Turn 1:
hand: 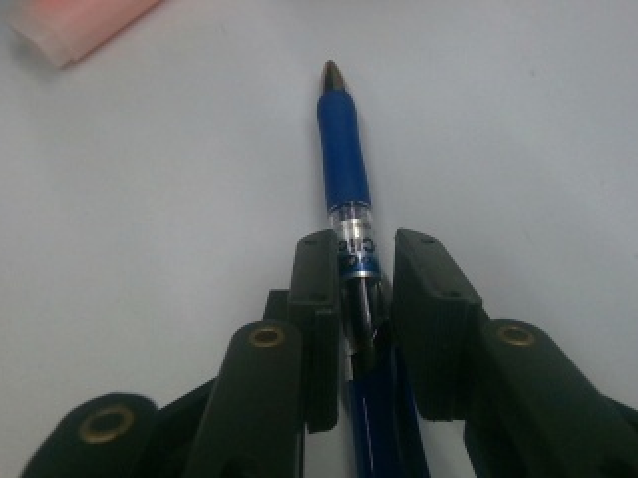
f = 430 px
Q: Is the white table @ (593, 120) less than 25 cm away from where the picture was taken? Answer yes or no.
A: yes
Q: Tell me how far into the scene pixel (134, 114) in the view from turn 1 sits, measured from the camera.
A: 13.9 cm
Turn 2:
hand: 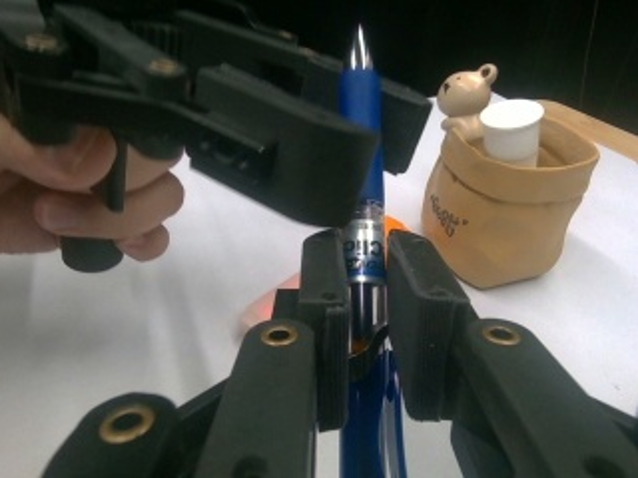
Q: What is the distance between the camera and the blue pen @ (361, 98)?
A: 10.8 cm
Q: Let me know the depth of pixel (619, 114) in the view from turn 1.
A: 13.7 cm
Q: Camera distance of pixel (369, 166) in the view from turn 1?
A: 12.9 cm
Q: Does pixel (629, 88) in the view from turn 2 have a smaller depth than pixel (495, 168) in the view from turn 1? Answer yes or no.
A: no
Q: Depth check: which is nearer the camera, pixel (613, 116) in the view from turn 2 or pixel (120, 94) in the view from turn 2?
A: pixel (120, 94) in the view from turn 2
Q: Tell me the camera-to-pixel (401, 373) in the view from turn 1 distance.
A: 8.5 cm
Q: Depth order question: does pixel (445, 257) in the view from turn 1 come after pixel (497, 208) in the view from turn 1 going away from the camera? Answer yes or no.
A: no
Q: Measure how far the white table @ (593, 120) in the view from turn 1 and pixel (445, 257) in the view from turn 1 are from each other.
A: 9.2 cm
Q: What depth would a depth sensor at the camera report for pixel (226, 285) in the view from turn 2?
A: 24.4 cm
